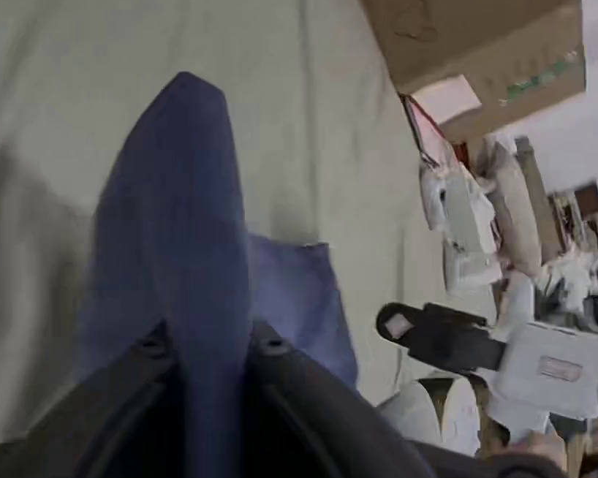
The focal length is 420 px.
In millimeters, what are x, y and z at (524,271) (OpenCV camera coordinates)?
(769, 139, 1318)

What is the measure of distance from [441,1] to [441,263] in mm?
603

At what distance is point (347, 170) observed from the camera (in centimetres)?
57.6

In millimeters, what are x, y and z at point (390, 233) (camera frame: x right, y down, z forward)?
(144, -5, 651)

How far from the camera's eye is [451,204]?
954 mm

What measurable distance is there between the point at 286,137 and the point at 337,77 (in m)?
0.239

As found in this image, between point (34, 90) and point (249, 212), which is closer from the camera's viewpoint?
point (34, 90)

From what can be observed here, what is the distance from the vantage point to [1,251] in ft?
0.641

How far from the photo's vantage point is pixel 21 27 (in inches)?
8.57

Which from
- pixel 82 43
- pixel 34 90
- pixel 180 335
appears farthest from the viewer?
pixel 82 43

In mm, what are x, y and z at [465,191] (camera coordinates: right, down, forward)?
(407, -101, 972)

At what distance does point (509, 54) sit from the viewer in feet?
2.746

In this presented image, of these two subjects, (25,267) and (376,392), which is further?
(376,392)

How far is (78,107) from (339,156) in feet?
1.244

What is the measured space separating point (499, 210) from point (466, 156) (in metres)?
0.216

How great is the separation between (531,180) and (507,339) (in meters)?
1.663

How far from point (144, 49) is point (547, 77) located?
106.8cm

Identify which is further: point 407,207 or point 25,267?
point 407,207

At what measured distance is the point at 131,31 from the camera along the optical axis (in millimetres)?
303

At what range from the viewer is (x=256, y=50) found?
18.15 inches

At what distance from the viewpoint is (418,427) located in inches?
21.77

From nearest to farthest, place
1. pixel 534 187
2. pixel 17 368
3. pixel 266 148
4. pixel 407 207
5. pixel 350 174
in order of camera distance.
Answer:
pixel 17 368 < pixel 266 148 < pixel 350 174 < pixel 407 207 < pixel 534 187

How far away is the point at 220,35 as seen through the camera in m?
0.408
